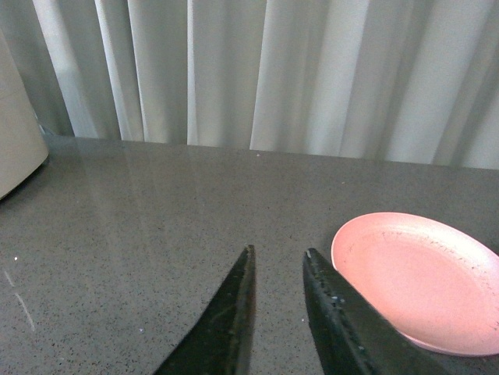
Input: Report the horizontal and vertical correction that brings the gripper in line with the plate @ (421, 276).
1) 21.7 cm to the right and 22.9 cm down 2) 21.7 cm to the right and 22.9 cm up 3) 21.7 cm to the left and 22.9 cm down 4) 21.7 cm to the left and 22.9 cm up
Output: 1) 21.7 cm to the right and 22.9 cm down
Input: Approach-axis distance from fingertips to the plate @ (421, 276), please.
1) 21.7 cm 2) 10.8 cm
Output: 1) 21.7 cm
